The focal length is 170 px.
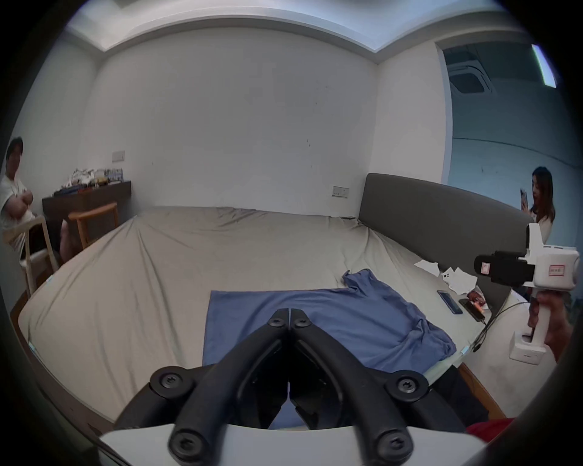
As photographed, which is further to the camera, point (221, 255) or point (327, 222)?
point (327, 222)

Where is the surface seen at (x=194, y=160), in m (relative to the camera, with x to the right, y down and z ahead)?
(-0.800, -0.603, 1.195)

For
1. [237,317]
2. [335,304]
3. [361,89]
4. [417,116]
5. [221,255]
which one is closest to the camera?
[237,317]

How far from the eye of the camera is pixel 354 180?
158.5cm

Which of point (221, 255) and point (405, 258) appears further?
point (405, 258)

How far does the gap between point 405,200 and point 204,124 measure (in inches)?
65.93

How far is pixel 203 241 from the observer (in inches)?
30.25

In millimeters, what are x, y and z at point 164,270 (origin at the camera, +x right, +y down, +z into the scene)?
(-454, 131, 499)

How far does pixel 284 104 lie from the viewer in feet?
3.919

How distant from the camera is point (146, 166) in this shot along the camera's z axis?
1082mm

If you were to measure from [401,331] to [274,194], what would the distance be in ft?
4.373

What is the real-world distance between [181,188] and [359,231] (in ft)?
4.971

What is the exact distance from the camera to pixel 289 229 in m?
1.125

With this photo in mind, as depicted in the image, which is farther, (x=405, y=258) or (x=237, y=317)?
(x=405, y=258)

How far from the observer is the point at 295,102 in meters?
1.204

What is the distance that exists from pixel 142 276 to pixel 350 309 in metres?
0.692

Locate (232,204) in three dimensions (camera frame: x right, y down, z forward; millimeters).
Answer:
(-505, -250, 1409)

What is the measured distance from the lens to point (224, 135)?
3.890 feet

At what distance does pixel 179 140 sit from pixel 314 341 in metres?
1.617

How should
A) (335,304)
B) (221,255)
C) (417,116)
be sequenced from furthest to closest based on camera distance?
(417,116), (221,255), (335,304)

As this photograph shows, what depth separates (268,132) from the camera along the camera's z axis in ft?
4.137

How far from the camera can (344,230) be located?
49.86 inches

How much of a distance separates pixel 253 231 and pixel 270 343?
0.951 metres
